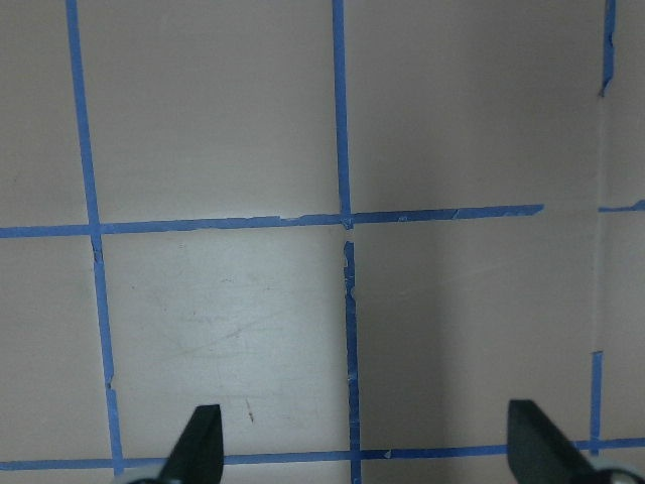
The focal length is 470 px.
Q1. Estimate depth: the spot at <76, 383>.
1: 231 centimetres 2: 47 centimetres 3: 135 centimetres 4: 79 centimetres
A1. 2

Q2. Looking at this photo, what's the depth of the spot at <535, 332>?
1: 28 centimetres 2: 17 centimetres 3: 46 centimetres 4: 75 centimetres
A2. 3

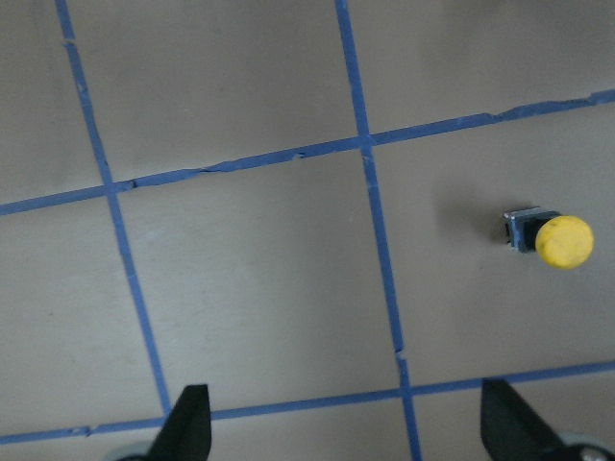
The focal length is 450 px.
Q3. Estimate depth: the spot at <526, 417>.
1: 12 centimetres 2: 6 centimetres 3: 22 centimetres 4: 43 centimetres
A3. 1

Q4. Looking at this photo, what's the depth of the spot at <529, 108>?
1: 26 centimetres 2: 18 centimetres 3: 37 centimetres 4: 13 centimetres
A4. 3

